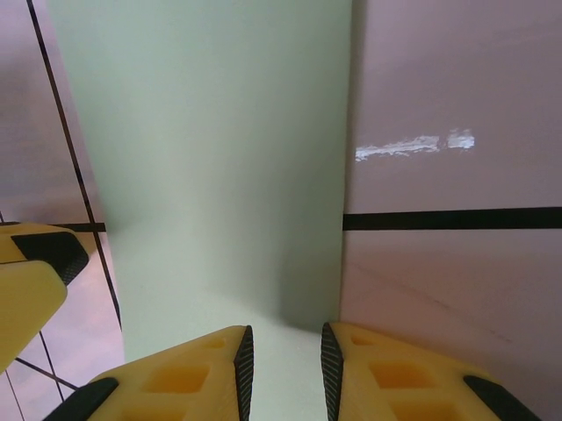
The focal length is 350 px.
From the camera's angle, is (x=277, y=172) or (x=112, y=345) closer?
(x=277, y=172)

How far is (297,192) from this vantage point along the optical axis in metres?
0.088

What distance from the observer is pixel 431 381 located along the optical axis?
0.211ft

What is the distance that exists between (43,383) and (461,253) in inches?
11.20

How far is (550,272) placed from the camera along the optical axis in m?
0.063

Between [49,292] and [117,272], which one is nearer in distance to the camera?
[49,292]

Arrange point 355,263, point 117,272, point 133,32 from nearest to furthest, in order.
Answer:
point 355,263 < point 133,32 < point 117,272

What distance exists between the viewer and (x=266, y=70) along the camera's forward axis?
0.083 m

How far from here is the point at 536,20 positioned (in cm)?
5.5

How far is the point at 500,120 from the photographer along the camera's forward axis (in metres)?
0.061

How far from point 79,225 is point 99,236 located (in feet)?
0.050

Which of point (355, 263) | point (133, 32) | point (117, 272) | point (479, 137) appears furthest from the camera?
point (117, 272)

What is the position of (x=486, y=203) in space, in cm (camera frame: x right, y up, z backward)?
(3.9, 0.2, -6.6)

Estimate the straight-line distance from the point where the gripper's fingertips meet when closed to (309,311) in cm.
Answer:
1.0

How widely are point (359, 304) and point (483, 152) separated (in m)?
0.045

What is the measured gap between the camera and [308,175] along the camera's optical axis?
3.33 inches

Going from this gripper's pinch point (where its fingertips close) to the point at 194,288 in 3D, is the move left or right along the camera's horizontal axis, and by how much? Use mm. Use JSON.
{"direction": "left", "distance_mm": 32}

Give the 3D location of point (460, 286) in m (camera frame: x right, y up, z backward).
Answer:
(0.038, -0.015, -0.072)

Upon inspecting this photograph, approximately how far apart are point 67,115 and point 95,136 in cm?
1.9

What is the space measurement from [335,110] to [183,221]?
6.3cm

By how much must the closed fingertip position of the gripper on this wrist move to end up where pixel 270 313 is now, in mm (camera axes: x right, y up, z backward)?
(-5, 5, -10)

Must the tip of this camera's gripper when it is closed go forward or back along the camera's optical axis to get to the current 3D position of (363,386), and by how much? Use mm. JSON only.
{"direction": "back", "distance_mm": 32}

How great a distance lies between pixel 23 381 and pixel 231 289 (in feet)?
0.854

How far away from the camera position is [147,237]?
5.01 inches

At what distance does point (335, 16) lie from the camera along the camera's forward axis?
0.234 ft

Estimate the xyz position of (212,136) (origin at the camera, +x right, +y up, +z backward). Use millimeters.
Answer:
(-19, 22, -98)

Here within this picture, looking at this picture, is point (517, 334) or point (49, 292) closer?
point (517, 334)
